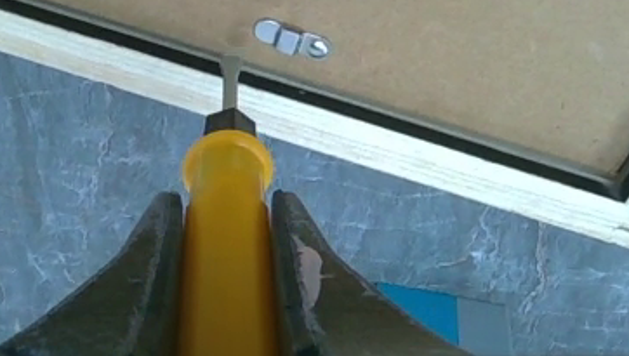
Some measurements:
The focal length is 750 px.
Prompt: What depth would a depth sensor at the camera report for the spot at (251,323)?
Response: ~0.108 meters

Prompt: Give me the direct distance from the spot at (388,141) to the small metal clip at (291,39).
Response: ~0.042 meters

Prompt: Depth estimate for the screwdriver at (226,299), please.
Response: ~0.111 meters

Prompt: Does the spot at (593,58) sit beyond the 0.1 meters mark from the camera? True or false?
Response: true

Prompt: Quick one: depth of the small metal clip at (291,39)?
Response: ~0.217 meters

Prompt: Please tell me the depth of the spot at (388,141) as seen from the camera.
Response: ~0.225 meters

